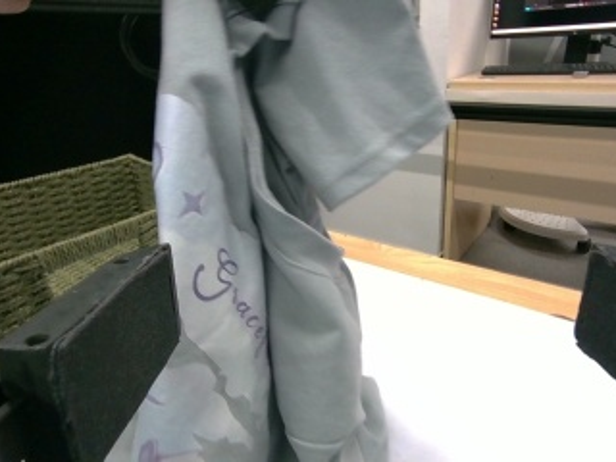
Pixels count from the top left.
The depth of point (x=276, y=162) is twenty-four centimetres.
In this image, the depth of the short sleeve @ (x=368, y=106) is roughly twenty-two centimetres.
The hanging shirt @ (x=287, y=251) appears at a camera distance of twenty-one centimetres.
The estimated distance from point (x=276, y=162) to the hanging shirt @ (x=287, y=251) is five centimetres.
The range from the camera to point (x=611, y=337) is eight centimetres.
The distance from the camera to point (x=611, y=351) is eight centimetres.
